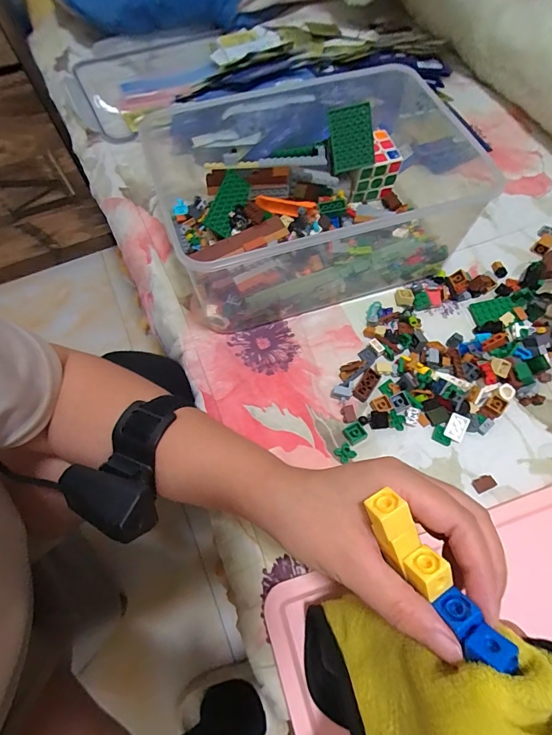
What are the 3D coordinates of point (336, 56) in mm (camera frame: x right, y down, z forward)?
(101, -517, 637)

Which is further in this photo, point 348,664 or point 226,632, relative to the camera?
point 226,632

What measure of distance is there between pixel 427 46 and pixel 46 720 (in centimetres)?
99.6

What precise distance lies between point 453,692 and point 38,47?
3.440ft

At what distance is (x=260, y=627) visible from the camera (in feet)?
1.013

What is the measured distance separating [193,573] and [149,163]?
2.370ft

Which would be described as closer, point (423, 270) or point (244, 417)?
point (244, 417)

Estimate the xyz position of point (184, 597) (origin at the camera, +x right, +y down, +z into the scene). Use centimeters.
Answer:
(-17.3, 43.7, 72.6)

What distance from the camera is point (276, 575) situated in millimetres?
317

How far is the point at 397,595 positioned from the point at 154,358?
0.336 meters

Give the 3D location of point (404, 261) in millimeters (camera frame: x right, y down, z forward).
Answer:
(151, -125, 450)

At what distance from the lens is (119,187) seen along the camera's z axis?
0.532m

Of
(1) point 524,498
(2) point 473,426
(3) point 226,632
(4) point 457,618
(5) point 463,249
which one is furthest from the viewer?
(3) point 226,632

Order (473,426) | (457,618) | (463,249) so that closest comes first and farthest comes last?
(457,618) → (473,426) → (463,249)

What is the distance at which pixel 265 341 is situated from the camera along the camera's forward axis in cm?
40.9

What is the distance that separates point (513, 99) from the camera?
0.566 meters

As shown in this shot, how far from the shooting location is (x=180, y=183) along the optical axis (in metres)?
0.518

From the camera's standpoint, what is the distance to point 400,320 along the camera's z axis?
0.416 metres

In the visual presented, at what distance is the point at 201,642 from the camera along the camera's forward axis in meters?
0.680

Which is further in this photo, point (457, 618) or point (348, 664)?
point (348, 664)

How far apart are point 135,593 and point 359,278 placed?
2.354 feet

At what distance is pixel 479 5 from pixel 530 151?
0.708ft

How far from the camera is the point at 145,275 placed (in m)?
0.469
